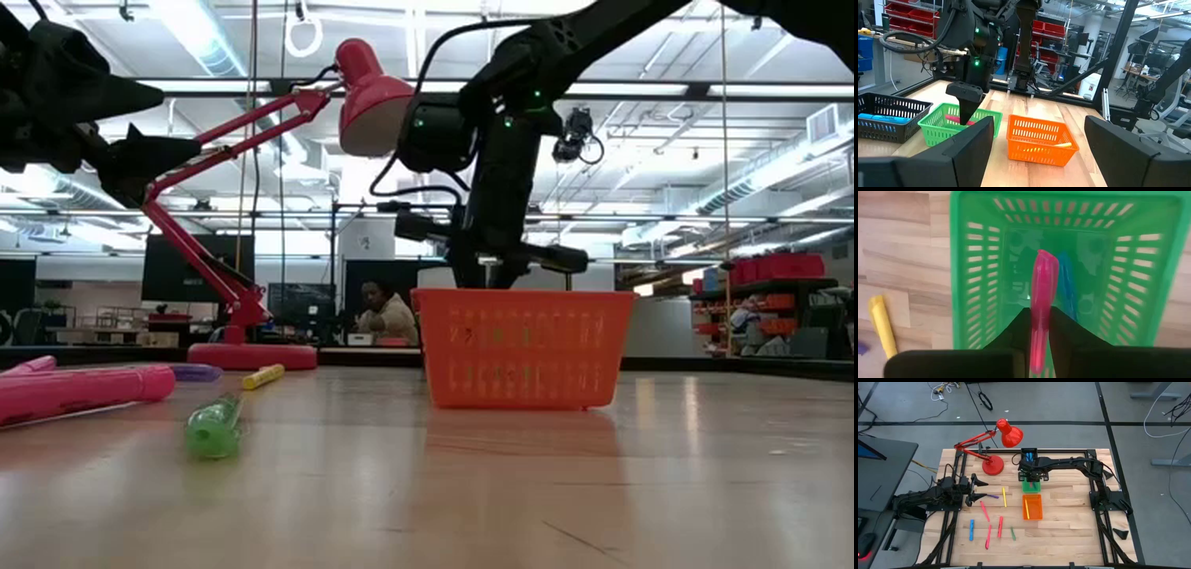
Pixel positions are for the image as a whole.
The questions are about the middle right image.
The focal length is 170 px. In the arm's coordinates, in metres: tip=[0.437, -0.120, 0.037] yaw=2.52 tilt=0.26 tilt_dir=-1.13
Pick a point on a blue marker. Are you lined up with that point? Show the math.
Blue marker: pixel (1067, 279)
Where the gripper would land: (1039, 314)
Offset right in the image: about 0.018 m
Offset up in the image: about 0.015 m
Image right, in the arm's axes = (cos(yaw), sin(yaw)) = (cos(2.52), sin(2.52)) = (-0.813, 0.582)
Image up, in the arm's axes = (-sin(yaw), cos(yaw)) = (-0.582, -0.813)
Move = offset right * image right + offset up * image up = 0.018 * (-0.813, 0.582) + 0.015 * (-0.582, -0.813) = (-0.023, -0.002) m
New position = tip + move = (0.437, -0.120) + (-0.023, -0.002) = (0.414, -0.122) m
Length of the move = sqrt((-0.023)^2 + (-0.002)^2) = 0.023 m
Lined up (within 0.02 m)? 0.023 >= 0.02, so no
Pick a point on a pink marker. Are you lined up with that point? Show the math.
Pink marker: pixel (1043, 295)
Where the gripper would land: (1039, 314)
Offset right in the image: about 0.003 m
Offset up in the image: about 0.015 m
Image right, in the arm's axes = (cos(yaw), sin(yaw)) = (cos(2.52), sin(2.52)) = (-0.813, 0.582)
Image up, in the arm's axes = (-sin(yaw), cos(yaw)) = (-0.582, -0.813)
Move = offset right * image right + offset up * image up = 0.003 * (-0.813, 0.582) + 0.015 * (-0.582, -0.813) = (-0.011, -0.010) m
New position = tip + move = (0.437, -0.120) + (-0.011, -0.010) = (0.426, -0.130) m
Length of the move = sqrt((-0.011)^2 + (-0.010)^2) = 0.015 m
Lined up (within 0.02 m)? 0.015 < 0.02, so yes
